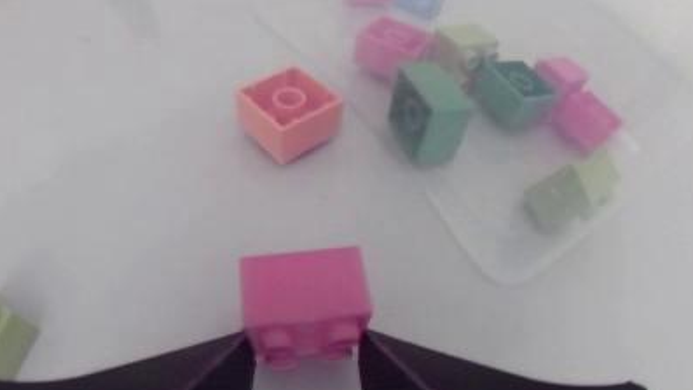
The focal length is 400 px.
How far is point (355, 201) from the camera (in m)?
0.153
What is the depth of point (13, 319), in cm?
10.0
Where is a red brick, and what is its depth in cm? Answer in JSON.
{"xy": [290, 125], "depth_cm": 14.2}
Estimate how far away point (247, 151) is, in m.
0.165
